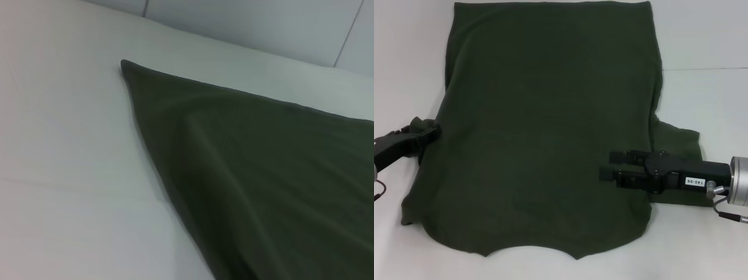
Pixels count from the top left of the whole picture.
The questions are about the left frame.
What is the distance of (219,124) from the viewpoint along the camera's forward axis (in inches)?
21.28

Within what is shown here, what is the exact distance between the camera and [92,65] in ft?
1.96

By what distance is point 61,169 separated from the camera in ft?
1.21

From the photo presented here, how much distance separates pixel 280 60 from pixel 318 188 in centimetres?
49.4

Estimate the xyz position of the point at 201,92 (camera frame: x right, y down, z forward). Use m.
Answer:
(0.018, -0.058, 0.611)

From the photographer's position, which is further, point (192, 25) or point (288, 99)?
point (192, 25)

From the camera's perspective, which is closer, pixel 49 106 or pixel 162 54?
pixel 49 106

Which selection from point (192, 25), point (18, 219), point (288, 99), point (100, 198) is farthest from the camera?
point (192, 25)

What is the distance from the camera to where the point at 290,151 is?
53.3cm

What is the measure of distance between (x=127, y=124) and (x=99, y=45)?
238mm

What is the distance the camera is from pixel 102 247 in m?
0.30

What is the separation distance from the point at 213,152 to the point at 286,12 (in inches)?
21.87

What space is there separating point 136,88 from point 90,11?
31.5 centimetres

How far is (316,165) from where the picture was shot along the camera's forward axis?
0.52m

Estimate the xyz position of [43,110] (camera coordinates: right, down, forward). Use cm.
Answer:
(-12.9, -2.7, 45.3)

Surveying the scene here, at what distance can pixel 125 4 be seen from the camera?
0.89m

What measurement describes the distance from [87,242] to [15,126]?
151mm

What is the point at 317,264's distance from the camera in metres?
0.35

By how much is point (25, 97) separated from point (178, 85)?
20.3 centimetres

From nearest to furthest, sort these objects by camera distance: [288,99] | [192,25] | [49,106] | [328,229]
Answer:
[328,229] < [49,106] < [288,99] < [192,25]

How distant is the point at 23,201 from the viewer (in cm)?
32.3

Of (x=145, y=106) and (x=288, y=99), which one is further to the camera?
(x=288, y=99)

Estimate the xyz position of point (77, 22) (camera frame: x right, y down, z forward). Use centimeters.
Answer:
(-16.2, -17.4, 74.6)
